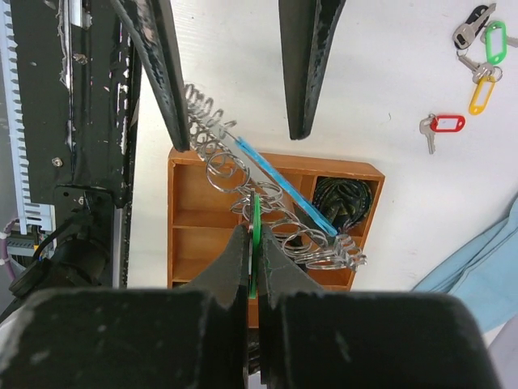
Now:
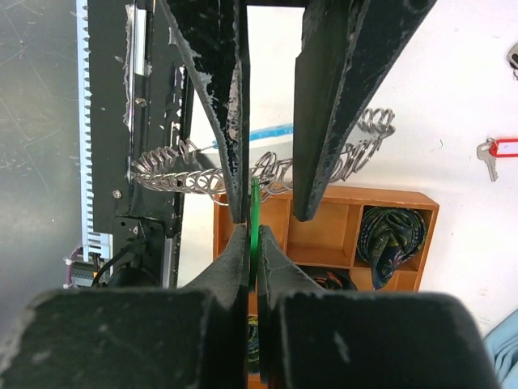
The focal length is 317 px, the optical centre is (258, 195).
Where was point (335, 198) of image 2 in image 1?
[291, 169]
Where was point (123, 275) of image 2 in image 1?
[69, 248]
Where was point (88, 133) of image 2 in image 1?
[16, 91]
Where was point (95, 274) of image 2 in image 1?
[35, 247]
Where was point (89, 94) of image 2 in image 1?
[14, 44]
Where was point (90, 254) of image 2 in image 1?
[28, 226]
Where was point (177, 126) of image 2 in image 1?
[124, 88]
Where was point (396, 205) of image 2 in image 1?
[346, 176]
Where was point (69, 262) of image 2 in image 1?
[3, 235]
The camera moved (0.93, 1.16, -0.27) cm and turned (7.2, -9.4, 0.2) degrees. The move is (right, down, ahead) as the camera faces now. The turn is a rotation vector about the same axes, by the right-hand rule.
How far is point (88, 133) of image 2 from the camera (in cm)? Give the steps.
Same point in image 1: (16, 91)
Lens distortion: small
Corrected for the turn = (16, 91) rotated by (-7.2, 9.4, -0.2) degrees = (95, 142)
Shift in y = 142 − 133 = 9 px, too small to triangulate
Depth ≈ 39.6 cm
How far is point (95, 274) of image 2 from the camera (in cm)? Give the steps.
Same point in image 1: (35, 247)
Lens distortion: small
Corrected for the turn = (35, 247) rotated by (-7.2, 9.4, -0.2) degrees = (101, 283)
Shift in y = 283 − 274 = 9 px, too small to triangulate
Depth ≈ 46.0 cm
